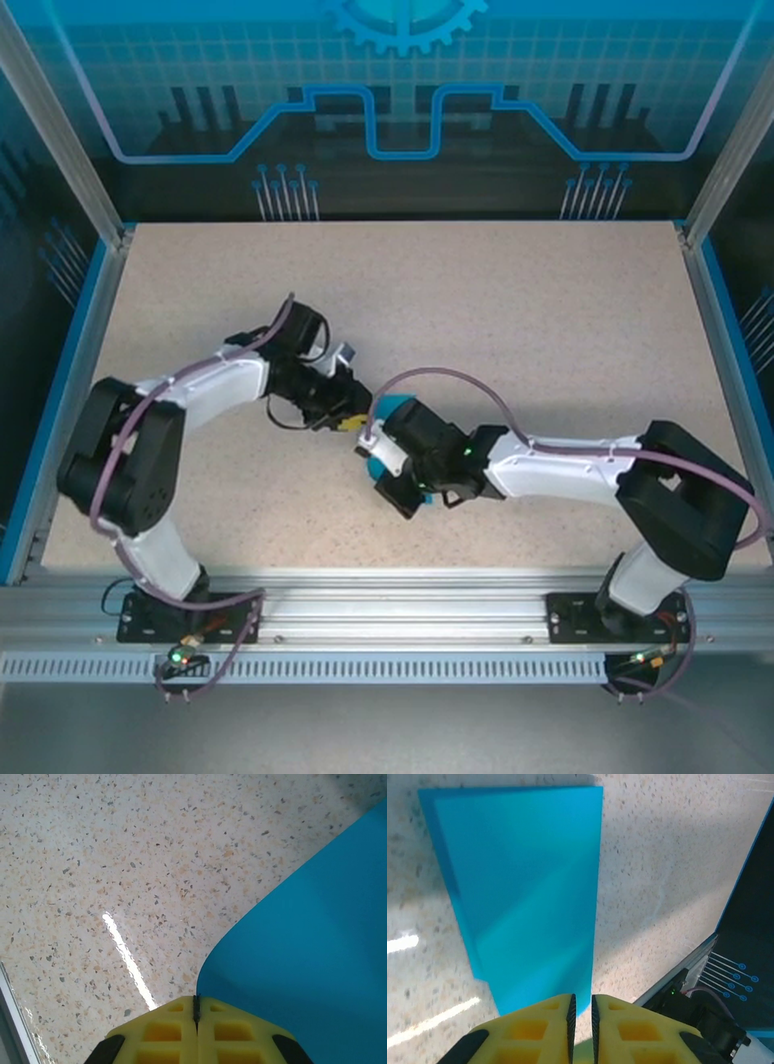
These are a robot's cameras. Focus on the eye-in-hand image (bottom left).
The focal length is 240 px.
The range from the camera to the paper @ (302,955) is 12.0 centimetres.
The photo places the spot at pixel (43,866) at a depth of 16.1 centimetres.
Out of the spot at pixel (257,857) and the spot at pixel (96,808), the one further from the camera is the spot at pixel (96,808).
The direct distance between the spot at pixel (312,1042) and the paper @ (302,955) works out to 4.2 centimetres.
From the camera, the spot at pixel (18,822) is more distant than the spot at pixel (312,1042) by 5.6 centimetres.
Measured from the camera, the spot at pixel (252,818) is 14.0 centimetres away.
